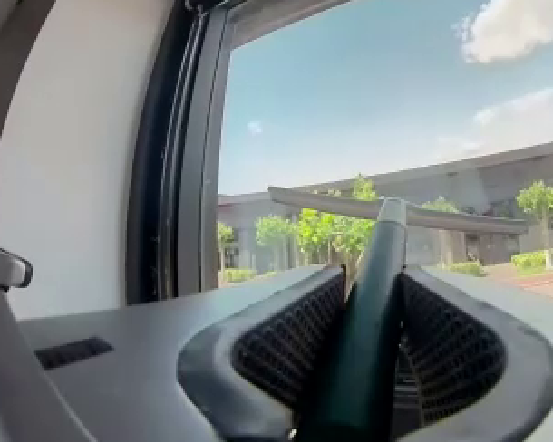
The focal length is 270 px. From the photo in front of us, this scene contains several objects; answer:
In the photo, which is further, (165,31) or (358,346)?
(165,31)

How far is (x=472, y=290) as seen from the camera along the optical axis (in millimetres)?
77

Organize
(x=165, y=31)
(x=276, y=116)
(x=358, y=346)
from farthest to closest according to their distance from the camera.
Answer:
1. (x=165, y=31)
2. (x=276, y=116)
3. (x=358, y=346)

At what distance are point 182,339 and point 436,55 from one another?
17.46 inches

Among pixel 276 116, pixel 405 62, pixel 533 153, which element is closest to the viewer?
pixel 533 153

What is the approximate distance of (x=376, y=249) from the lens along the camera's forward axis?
0.126 meters

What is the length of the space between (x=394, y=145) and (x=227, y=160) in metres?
0.357

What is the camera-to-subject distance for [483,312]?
63 millimetres

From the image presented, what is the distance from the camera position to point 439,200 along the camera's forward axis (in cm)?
32.3

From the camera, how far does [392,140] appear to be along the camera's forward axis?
14.30 inches

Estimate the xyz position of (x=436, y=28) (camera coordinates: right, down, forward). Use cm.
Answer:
(23.7, -29.7, 30.4)

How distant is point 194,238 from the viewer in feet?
1.974

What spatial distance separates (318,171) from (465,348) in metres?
0.400

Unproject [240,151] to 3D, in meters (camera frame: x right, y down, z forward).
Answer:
(-0.077, -0.138, 0.568)

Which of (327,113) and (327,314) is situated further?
(327,113)

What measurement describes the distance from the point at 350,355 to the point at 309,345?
0.014 metres

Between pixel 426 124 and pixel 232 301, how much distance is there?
36.2cm

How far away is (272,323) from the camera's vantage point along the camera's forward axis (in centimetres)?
7.8

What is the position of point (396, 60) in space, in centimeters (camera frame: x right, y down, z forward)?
(18.0, -25.1, 35.2)

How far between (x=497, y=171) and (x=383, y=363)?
320 millimetres

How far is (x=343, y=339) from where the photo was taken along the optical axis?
0.320ft

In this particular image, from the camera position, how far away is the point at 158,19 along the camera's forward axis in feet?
1.899

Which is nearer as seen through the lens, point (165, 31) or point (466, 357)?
point (466, 357)
